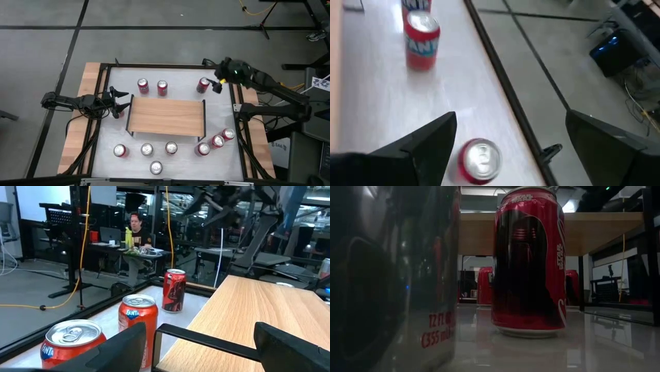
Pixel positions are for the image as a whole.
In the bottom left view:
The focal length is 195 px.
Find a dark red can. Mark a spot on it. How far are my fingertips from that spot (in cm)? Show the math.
Where the fingertips would meet: at (199, 329), depth ≈ 11.0 cm
Dark red can: at (174, 291), depth ≈ 55.8 cm
Ahead = object depth - fingertip depth = 55.8 - 11.0 = 44.8 cm
Right of the fingertips ≈ -3.0 cm
Down from the fingertips ≈ -3.2 cm
Distance = √(ahead² + right² + down²) = √(44.8² + (-3.0)² + (-3.2)²) = 45.0 cm
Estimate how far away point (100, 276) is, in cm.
379.1
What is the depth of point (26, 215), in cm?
309.1
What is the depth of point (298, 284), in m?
1.015
